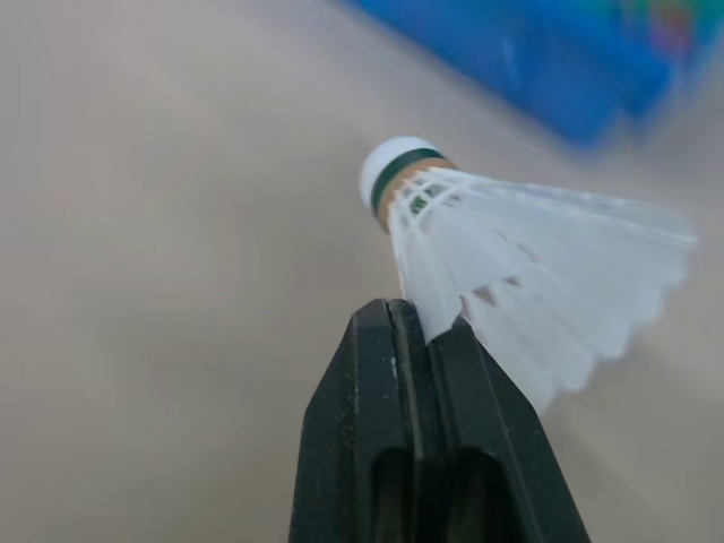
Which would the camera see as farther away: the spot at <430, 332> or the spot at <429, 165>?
the spot at <429, 165>
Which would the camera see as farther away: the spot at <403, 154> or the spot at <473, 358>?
the spot at <403, 154>
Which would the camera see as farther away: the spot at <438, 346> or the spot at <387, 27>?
the spot at <387, 27>
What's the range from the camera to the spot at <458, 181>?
0.119 meters
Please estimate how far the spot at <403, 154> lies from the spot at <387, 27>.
0.156 meters
